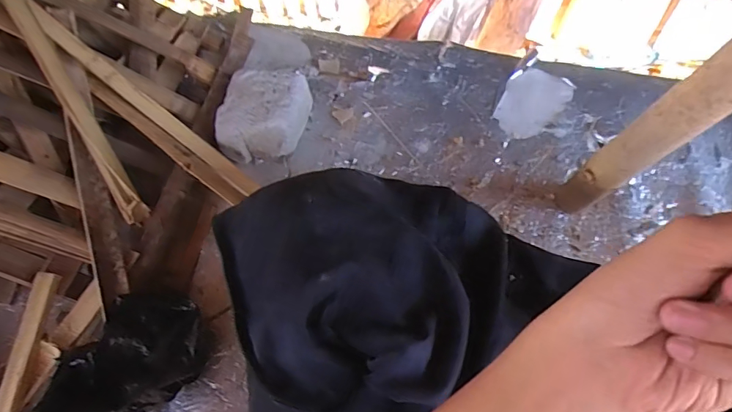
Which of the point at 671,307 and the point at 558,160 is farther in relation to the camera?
the point at 558,160

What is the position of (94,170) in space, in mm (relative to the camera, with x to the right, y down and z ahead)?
(-359, -47, 590)

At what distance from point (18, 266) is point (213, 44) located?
0.484 metres

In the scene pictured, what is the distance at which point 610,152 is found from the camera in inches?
20.74

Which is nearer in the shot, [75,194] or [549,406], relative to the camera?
[549,406]

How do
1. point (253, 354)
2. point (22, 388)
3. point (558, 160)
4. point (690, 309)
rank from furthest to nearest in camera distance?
point (558, 160) → point (22, 388) → point (253, 354) → point (690, 309)

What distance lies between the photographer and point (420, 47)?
84.1 centimetres

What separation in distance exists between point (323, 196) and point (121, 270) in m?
0.289

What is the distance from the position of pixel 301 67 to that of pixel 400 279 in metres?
0.512

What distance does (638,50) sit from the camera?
1409mm

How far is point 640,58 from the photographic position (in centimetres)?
140.7

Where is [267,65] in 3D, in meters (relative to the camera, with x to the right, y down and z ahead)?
(-0.181, -0.259, 0.828)

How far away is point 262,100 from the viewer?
0.660m

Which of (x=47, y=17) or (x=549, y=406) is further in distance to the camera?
(x=47, y=17)

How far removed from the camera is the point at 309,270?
0.407 m

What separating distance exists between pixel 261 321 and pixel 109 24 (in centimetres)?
57.8

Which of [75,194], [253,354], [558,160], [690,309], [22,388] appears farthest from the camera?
[558,160]

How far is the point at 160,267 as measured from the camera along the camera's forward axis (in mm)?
586

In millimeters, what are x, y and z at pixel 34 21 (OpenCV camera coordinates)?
(-449, -250, 603)

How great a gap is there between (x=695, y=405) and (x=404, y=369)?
0.660ft

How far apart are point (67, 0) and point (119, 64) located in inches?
6.08

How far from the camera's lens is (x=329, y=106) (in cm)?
76.3

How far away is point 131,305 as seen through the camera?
0.526 metres
